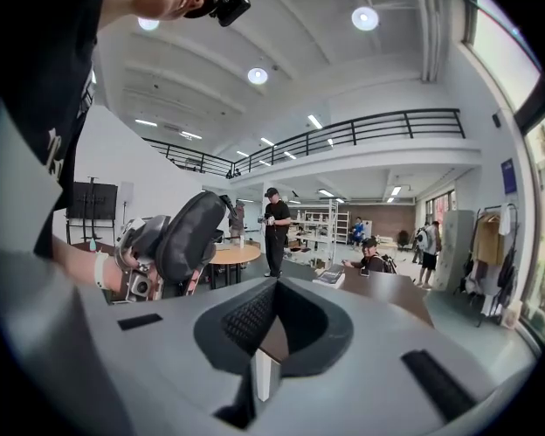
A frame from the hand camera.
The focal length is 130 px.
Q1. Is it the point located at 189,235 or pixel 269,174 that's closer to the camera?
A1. the point located at 189,235

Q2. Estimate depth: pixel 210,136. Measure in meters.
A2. around 6.71 m

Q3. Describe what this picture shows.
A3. A wide-angle view from a gripper shows a bright, high-ceilinged workspace with several people, tables, shelving and a railed upper level.

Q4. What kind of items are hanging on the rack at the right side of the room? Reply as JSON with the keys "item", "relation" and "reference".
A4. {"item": "clothes", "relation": "on", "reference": "rack"}

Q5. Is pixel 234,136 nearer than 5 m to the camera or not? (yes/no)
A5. no

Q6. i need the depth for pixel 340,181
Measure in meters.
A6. around 4.11 m

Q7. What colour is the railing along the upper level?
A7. The railing is black.

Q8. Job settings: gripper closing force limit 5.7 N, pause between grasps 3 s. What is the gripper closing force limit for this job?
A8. The gripper closing force limit is 5.7 N.

